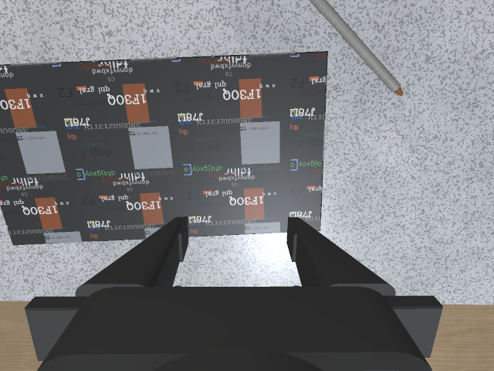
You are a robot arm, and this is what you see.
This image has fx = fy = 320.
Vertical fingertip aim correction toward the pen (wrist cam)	up
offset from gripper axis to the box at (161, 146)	left: 0.045 meters; up: 0.033 meters
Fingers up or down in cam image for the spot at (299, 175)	up
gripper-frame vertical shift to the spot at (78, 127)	up: 0.045 meters
